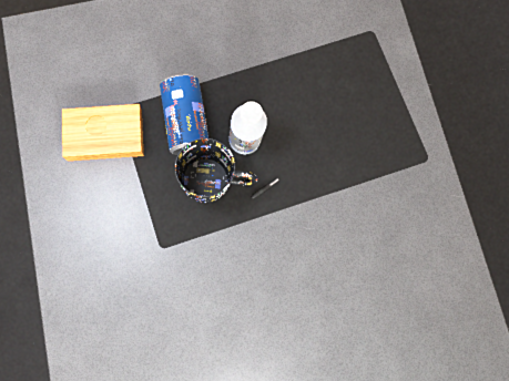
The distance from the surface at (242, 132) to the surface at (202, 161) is 13 cm.
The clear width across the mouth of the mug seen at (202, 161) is 8 cm.
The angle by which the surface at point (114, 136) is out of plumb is 90 deg.
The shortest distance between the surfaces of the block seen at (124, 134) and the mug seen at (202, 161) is 7 cm.
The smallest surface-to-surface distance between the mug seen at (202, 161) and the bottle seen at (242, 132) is 3 cm.
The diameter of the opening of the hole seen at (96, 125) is 3 cm.
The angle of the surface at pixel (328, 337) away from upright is 90 deg.
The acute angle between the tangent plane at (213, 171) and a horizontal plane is 0 deg.
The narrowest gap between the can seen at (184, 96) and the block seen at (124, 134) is 4 cm.
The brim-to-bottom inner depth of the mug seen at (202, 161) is 11 cm.
